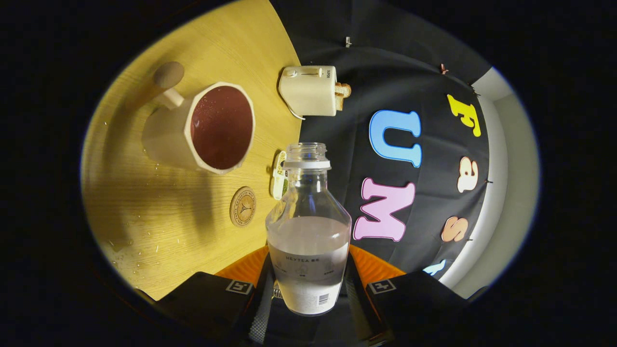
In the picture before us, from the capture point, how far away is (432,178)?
666mm

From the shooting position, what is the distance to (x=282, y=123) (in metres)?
0.471

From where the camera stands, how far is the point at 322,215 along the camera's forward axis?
9.7cm

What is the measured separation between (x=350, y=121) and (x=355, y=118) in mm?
35

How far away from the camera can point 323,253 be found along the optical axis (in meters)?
0.088

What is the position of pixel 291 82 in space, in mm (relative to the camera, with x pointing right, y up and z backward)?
(-58, 312, -358)

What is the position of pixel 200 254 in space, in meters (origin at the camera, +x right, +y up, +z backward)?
(-0.165, -0.127, -0.163)

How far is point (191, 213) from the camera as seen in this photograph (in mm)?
163

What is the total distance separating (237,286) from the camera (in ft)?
0.204

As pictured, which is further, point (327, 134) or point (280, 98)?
point (327, 134)

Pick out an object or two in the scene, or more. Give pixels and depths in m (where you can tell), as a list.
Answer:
- table [144,212]
- uncapped bottle [309,231]: 0.091 m
- cup [203,127]
- coaster [242,206]: 0.274 m

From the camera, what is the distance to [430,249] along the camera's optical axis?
668 mm

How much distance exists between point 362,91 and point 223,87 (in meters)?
0.854

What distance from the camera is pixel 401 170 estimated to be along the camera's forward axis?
69.1 cm

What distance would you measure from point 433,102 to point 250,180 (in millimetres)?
1096

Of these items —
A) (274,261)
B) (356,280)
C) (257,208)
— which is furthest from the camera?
(257,208)

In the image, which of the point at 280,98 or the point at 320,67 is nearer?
the point at 320,67

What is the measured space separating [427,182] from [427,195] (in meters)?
0.076
